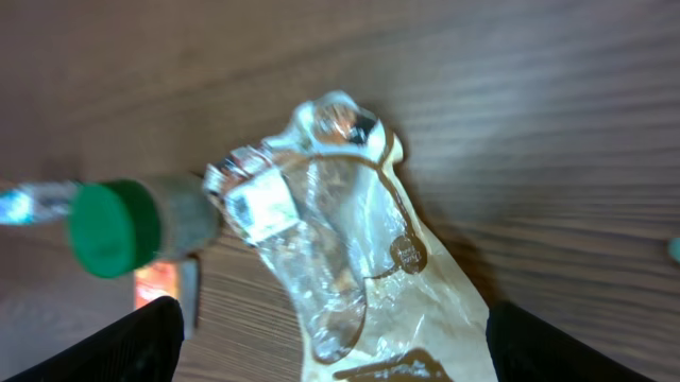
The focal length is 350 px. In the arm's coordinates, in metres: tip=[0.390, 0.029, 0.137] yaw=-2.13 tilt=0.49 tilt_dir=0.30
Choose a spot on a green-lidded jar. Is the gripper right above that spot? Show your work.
Green-lidded jar: at (142, 219)
Spot straight below the gripper: (414, 225)
Offset right in the image ≈ -0.163 m
Offset up in the image ≈ 0.001 m
Image right, in the arm's axes = (cos(yaw), sin(yaw)) = (cos(-2.13), sin(-2.13)) = (-0.531, -0.848)
Image up, in the arm's axes = (-sin(yaw), cos(yaw)) = (0.848, -0.531)
Move = offset right * image right + offset up * image up = -0.163 * (-0.531, -0.848) + 0.001 * (0.848, -0.531) = (0.087, 0.138) m
Target = tip + move = (0.390, 0.029) + (0.087, 0.138) = (0.477, 0.167) m
Distance to move = sqrt(0.087^2 + 0.138^2) = 0.163 m
Lined up (within 0.02 m)? 0.163 >= 0.02, so no
